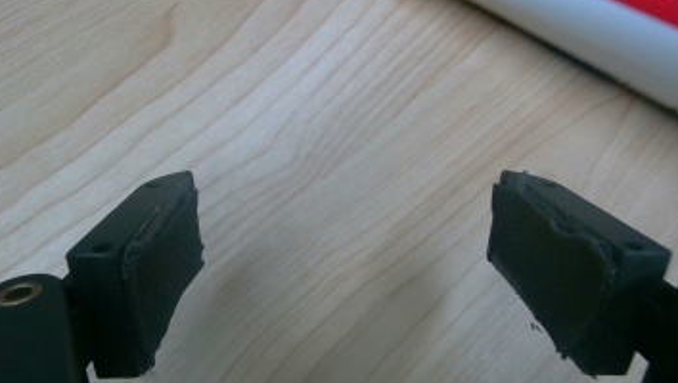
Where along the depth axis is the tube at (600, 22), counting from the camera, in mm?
130 mm.
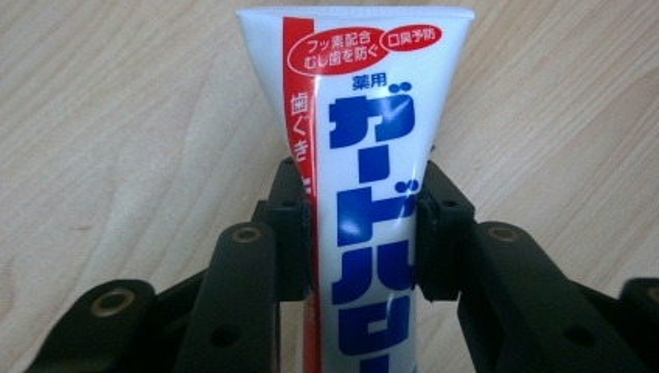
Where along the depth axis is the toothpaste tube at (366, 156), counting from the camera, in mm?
82 mm.
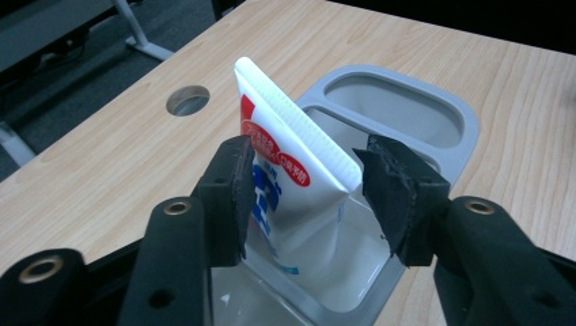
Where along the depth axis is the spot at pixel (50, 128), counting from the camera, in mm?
1281 mm.
